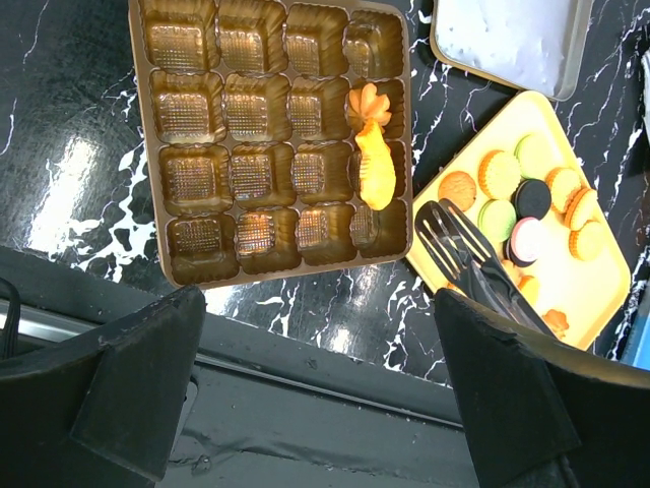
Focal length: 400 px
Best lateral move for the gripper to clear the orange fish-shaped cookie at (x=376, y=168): left.
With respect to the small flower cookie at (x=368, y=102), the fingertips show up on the left side of the frame.
